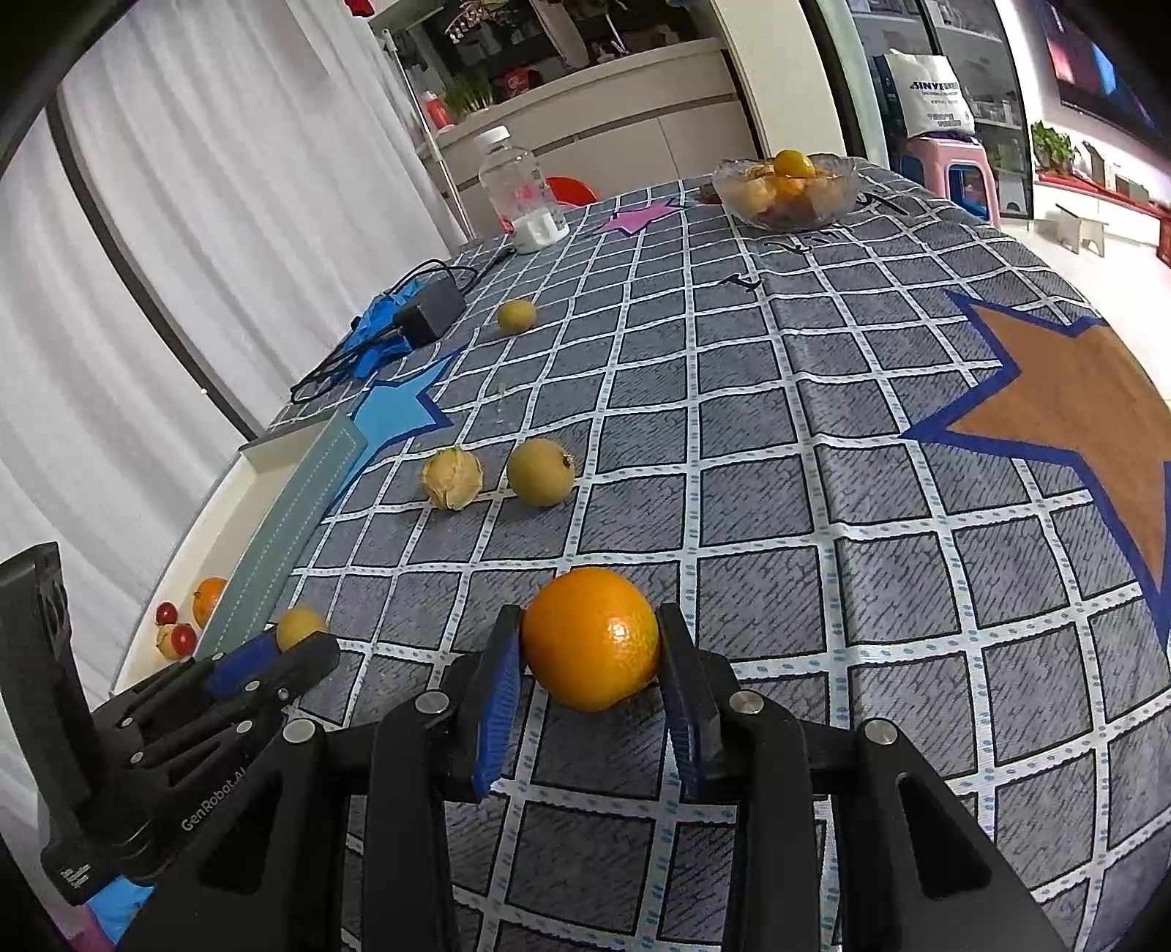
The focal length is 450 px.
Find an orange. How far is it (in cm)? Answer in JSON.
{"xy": [587, 629], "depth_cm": 10.0}
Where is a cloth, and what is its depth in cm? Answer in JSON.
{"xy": [876, 553], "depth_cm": 11.5}
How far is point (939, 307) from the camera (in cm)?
16.7
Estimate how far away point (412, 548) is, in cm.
19.7
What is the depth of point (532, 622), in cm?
10.6
